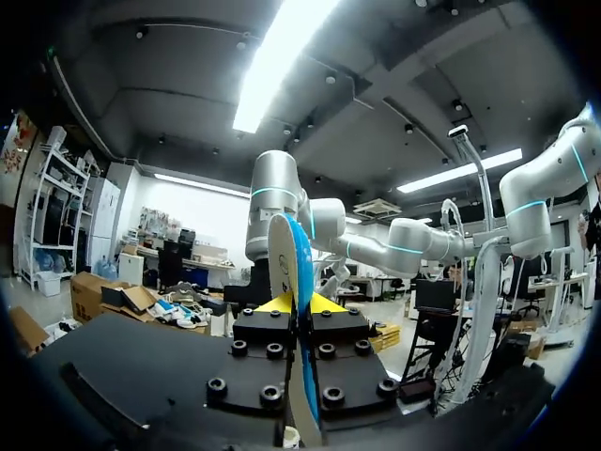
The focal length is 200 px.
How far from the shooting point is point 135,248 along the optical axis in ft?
9.89

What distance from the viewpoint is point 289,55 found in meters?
1.16

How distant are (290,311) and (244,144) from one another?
4.41 m

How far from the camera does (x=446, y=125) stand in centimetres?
236.3

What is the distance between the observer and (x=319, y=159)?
14.391ft

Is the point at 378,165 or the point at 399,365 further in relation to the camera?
the point at 378,165

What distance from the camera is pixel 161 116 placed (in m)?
2.83

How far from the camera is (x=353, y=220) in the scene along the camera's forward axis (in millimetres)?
6186

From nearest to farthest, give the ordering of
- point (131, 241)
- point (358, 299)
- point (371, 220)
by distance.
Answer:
point (131, 241) < point (358, 299) < point (371, 220)

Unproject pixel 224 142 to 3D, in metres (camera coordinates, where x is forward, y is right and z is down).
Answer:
(3.889, -1.699, -1.710)

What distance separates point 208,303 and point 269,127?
10.250ft

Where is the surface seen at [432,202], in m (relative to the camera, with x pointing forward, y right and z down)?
(4.545, 3.523, -0.483)

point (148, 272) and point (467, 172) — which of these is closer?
point (467, 172)

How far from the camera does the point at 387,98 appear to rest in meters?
2.37

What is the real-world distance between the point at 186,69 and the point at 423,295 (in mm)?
3899

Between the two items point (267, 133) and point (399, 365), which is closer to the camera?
point (399, 365)

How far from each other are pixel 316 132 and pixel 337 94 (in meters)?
0.69

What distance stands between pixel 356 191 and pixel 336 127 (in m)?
3.39

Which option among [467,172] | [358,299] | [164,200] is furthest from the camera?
[358,299]

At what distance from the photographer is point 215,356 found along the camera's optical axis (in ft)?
1.50

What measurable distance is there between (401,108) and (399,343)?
353.3 cm

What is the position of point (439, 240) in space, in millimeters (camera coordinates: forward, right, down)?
(587, 488, 71)

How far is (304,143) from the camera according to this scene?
3.19 meters
